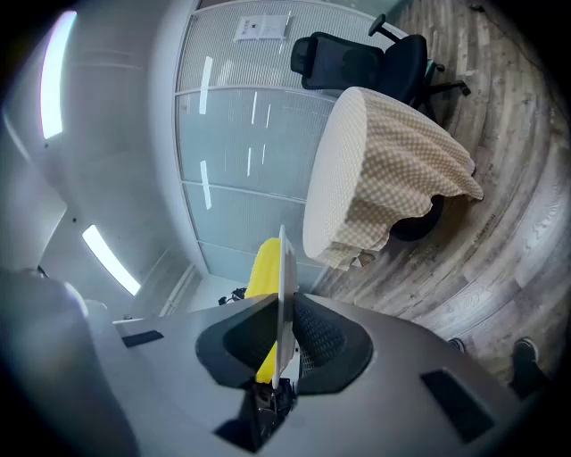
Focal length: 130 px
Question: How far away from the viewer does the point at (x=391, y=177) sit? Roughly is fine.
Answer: 30 cm

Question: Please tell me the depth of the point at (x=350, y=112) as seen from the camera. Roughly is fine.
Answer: 40 cm

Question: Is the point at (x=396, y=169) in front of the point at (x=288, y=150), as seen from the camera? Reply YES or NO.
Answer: YES

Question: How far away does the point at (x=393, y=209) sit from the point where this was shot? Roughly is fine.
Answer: 34 cm

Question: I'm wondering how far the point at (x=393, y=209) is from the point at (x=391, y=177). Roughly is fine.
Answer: 9 cm

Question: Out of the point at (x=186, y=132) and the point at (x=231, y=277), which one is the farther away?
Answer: The point at (x=231, y=277)

